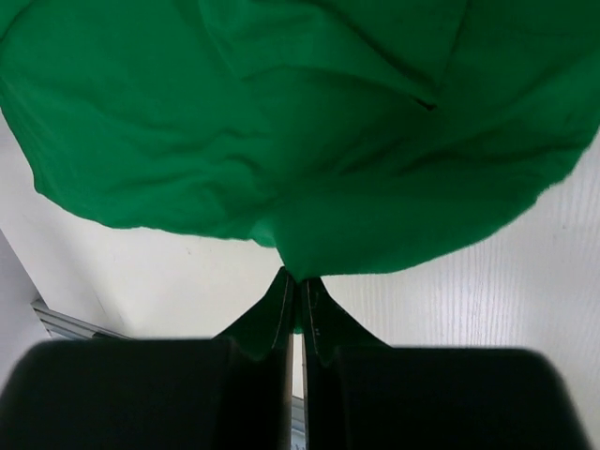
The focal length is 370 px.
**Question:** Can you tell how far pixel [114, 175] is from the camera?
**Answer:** 38.8 cm

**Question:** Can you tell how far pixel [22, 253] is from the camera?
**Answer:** 64.6 cm

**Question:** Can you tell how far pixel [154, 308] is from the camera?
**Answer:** 51.7 cm

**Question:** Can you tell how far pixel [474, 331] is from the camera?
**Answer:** 29.1 cm

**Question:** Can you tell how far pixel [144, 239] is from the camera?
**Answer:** 44.3 cm

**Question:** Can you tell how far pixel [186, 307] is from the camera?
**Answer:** 47.8 cm

